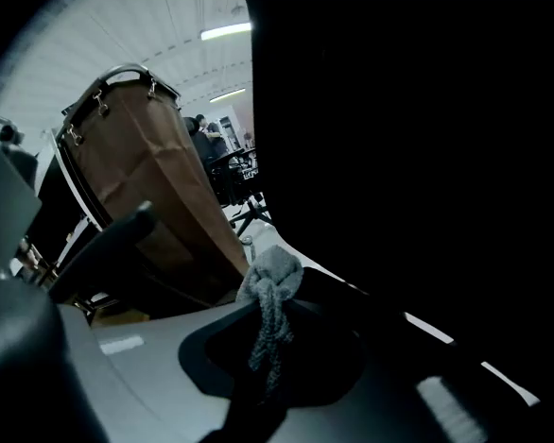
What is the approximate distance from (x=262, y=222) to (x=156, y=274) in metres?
1.062

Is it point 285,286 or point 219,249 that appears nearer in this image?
point 285,286

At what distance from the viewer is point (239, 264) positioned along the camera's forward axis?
1.942 feet

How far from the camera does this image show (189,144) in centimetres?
48.8

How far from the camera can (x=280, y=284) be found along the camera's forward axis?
0.104 meters

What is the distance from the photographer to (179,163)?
39.1 cm

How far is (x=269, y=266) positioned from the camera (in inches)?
4.27

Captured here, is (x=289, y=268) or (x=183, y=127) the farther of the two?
(x=183, y=127)

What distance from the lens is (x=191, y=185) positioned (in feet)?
1.421

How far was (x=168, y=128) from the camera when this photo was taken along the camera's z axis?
0.362m

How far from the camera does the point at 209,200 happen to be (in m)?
0.525

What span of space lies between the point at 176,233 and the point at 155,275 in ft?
0.596

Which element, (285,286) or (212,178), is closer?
(285,286)

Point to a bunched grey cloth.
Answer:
[270,280]

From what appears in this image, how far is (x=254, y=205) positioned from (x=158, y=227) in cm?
103.2

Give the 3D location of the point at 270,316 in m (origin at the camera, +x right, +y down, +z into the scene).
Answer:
(-0.004, 0.068, 0.089)

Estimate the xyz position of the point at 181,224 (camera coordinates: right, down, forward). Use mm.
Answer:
(-303, 7, 408)

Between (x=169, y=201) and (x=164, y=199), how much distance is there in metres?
0.015
